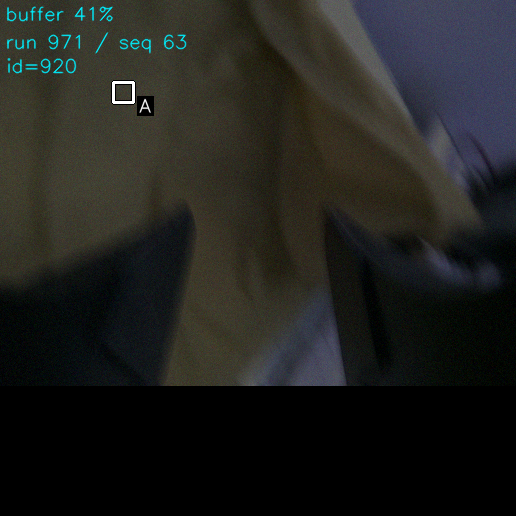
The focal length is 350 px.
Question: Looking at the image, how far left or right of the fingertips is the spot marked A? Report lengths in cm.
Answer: left by 10.4 centimetres

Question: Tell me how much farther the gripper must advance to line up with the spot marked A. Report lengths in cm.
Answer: 13.2 centimetres

